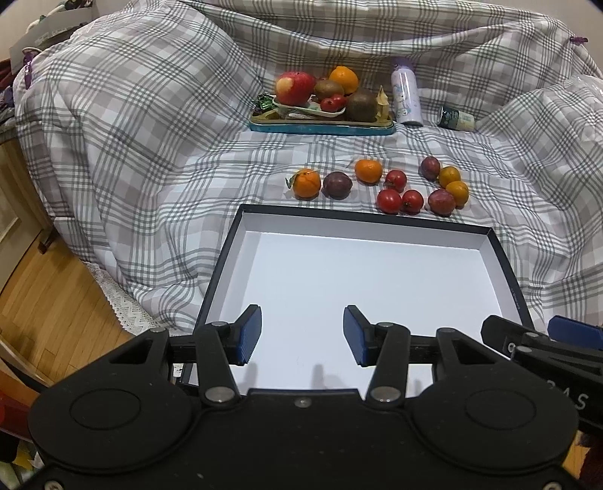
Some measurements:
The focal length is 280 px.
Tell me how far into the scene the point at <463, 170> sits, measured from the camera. 43.0 centimetres.
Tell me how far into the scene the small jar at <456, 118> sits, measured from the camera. 57.4 centimetres.
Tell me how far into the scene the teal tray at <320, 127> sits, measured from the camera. 51.8 centimetres.
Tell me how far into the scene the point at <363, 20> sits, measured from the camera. 49.9 centimetres.
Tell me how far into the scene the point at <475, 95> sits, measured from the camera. 54.0 centimetres.
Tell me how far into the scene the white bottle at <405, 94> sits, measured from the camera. 55.4 centimetres.
